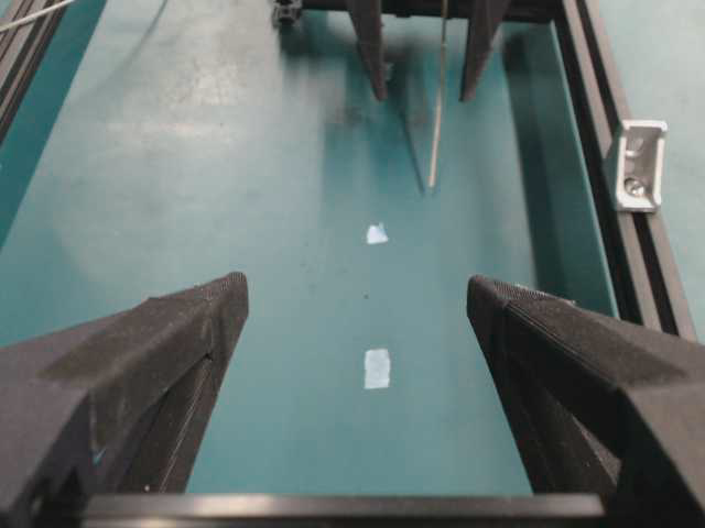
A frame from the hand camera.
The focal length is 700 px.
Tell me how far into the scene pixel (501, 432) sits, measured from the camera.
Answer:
Close to 0.274 meters.
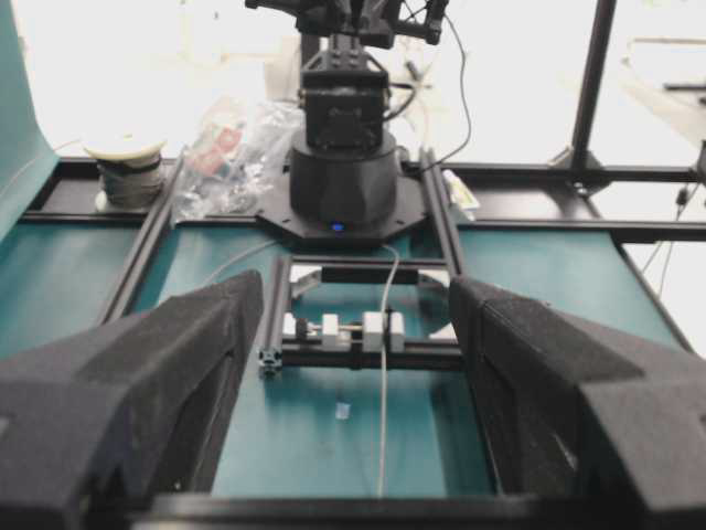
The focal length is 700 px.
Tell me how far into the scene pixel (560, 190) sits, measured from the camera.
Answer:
Close to 0.931 meters.
